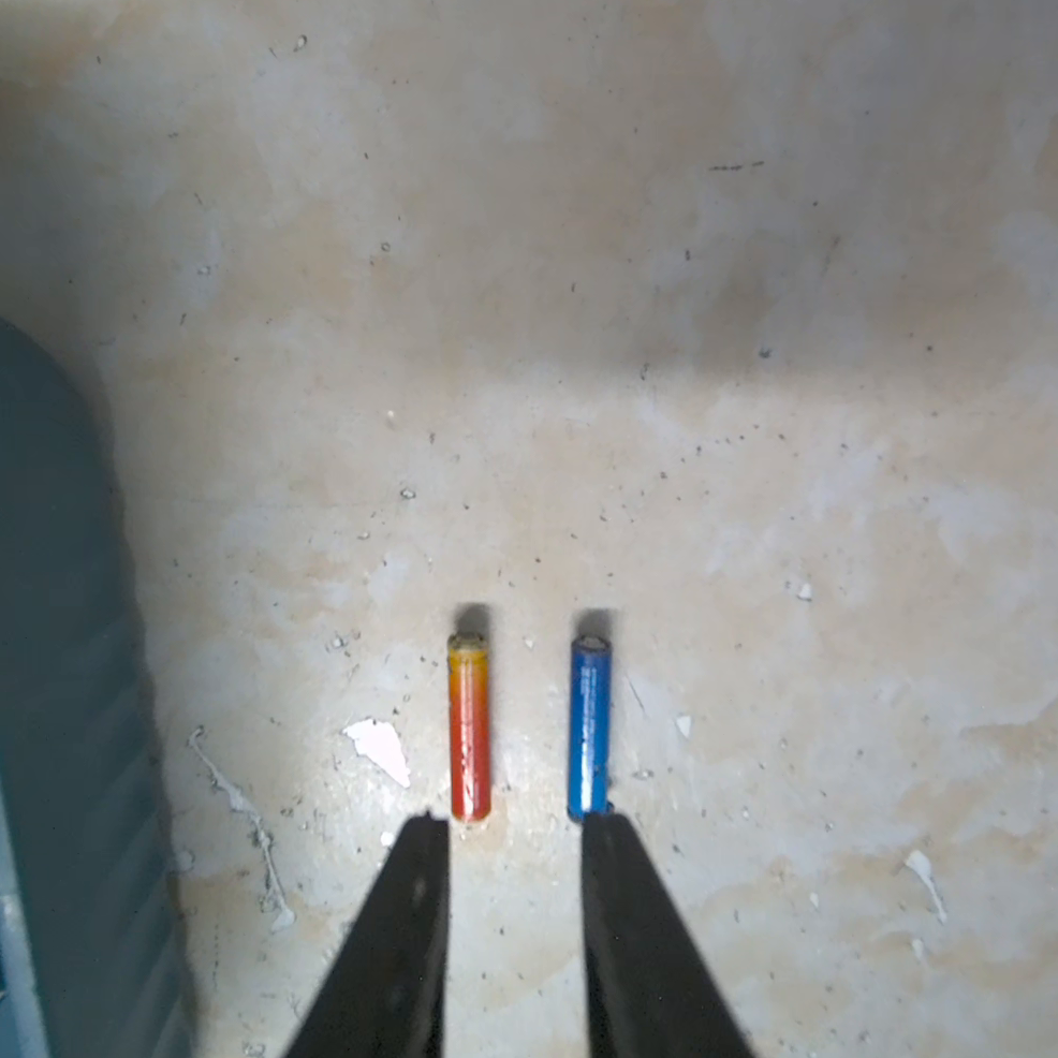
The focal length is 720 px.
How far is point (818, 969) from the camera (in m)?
0.189
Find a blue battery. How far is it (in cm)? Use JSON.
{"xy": [586, 655], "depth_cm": 17.3}
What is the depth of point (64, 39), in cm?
16.9
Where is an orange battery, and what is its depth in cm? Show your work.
Pixel: (465, 650)
Endpoints: (467, 633), (471, 821)
Span in pixels = sqrt((471 - 467)^2 + (821 - 633)^2) = 188 px
Actual span: about 4.4 cm
Distance from the camera = focal length * actual span / span in pixels = 720 * 4.4 / 188 = 16.9 cm
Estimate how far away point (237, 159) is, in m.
0.171
